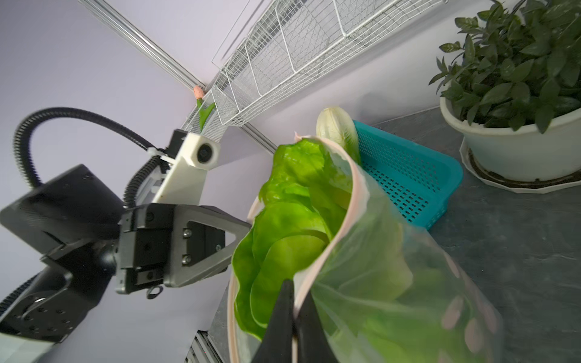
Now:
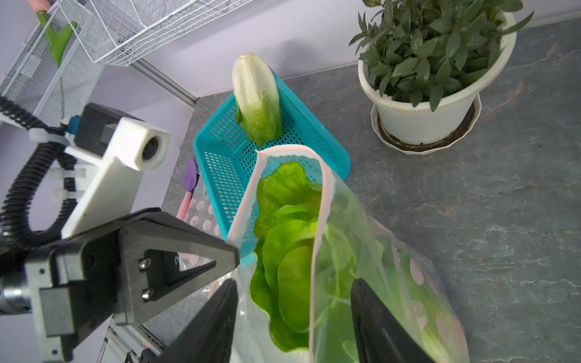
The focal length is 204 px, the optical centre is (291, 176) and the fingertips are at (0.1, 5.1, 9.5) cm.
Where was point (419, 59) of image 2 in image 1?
[513, 83]
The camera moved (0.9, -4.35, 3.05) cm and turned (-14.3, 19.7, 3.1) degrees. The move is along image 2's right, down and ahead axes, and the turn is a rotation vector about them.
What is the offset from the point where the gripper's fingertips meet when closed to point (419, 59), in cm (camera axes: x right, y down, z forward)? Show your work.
Match in image 1: (513, 83)
Lens distortion: small
Corrected for the turn = (513, 83) rotated by (14.3, -19.7, -3.1) degrees = (411, 38)
Parallax in y = 38 − 59 = -21 px
Pixels from centre = 38 − 176 = -138 px
Depth = (focal length × move down − pixels from centre × move ahead) ÷ parallax = (204 × (-4.35) − (-138) × 3.05) ÷ (-21) = (-887.4 − (-420.9)) ÷ (-21) = -466.5 ÷ (-21) = 22.2 cm
Right of the camera ≈ 13.9 cm
Down from the camera ≈ -11.9 cm
Offset = (right, down, depth) − fingertips = (13.9, -11.9, 22.2) − (0.1, 5.1, 9.5) = (13.8, -17.0, 12.7) cm
Would the fingertips close on that exact spot? no
